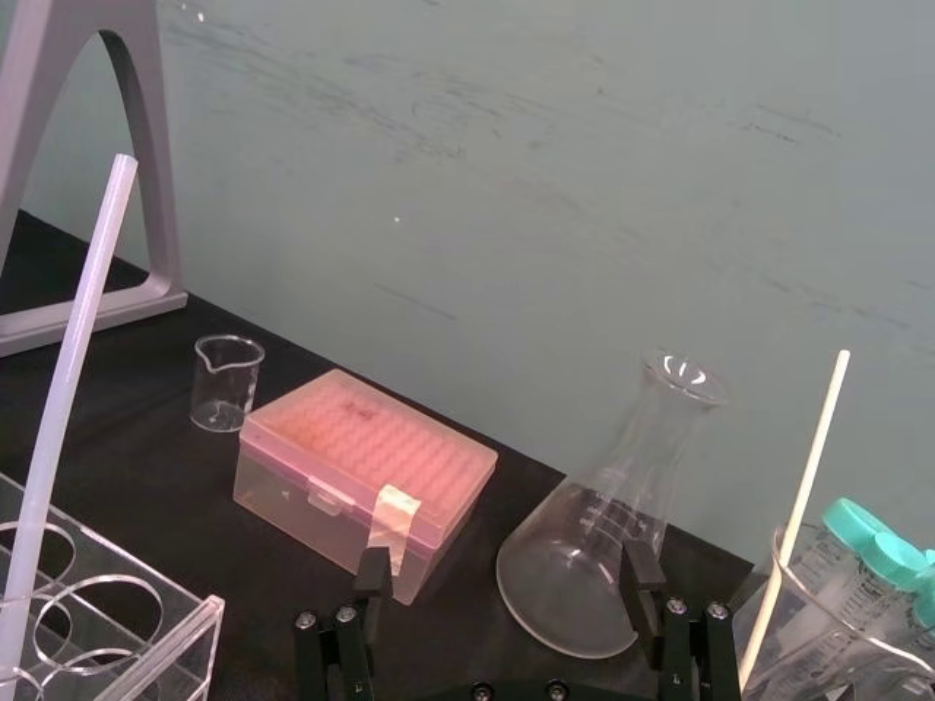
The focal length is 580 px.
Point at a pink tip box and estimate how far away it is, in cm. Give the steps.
Position in the image: (332, 446)
Opposite edges: (255, 412), (457, 532)
Size in the image = sqrt((457 - 255)^2 + (532 - 412)^2) = 235 px
True size ≈ 11.7 cm
Depth = focal length * true size / size in the image = 580 * 11.7 / 235 = 28.9 cm
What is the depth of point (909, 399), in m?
0.566
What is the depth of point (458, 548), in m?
0.329
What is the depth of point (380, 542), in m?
0.272
